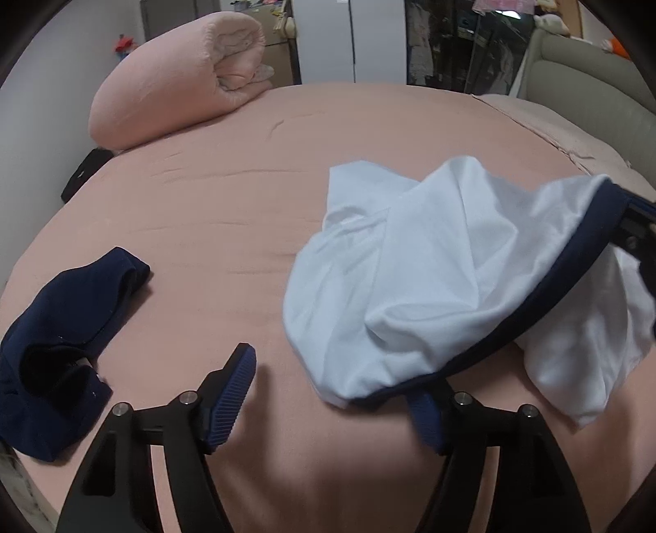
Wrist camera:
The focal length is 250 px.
| estimated depth of the pink bed at (x=246, y=205) | 239 mm. |
| depth reading for the point at (x=528, y=368) | 103 mm. |
| farther object (the point at (x=248, y=296) | the point at (x=341, y=67)) | The point at (x=341, y=67). |
| the point at (x=401, y=369) depth | 86 mm. |
| the point at (x=451, y=190) depth (from camera) | 119 mm. |
